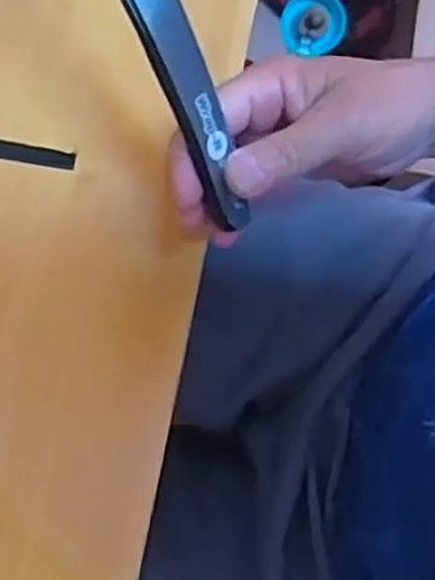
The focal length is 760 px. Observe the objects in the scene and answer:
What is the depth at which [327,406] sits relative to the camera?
0.487 meters

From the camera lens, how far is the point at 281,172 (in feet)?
1.121

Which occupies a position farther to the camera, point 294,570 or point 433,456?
point 294,570

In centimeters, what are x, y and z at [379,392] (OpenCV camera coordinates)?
(9.1, 5.7, 46.4)

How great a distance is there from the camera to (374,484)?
45.2 centimetres

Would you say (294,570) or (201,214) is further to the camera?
(294,570)

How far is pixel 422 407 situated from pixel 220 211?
0.146m

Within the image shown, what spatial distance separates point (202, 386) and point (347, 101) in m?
0.228

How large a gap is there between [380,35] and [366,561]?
0.564 m

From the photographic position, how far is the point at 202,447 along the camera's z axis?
59.2 cm

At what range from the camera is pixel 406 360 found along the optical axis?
44.8 cm

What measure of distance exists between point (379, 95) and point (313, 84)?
0.101ft

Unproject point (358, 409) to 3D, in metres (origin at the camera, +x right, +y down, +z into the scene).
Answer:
(0.082, 0.069, 0.480)

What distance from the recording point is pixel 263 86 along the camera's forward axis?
1.165 feet

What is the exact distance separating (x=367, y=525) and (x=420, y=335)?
4.32 inches

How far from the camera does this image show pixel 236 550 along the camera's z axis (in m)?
0.567

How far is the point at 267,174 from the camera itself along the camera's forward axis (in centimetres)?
34.1

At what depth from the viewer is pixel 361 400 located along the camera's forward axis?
1.573ft

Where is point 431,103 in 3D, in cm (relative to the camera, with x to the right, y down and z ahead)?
(10.0, -8.9, 36.5)
